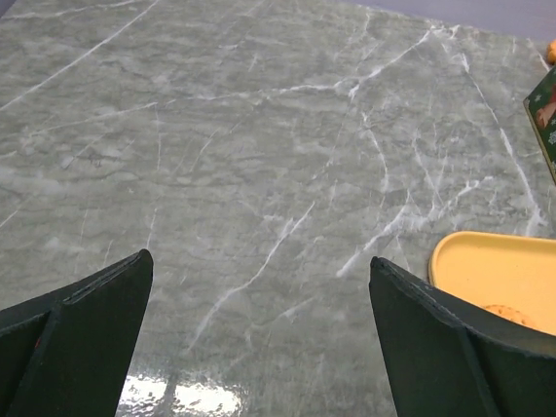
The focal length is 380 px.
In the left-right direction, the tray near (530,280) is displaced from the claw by 18.1 cm right.
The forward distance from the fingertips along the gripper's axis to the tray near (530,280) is 5.3 cm.
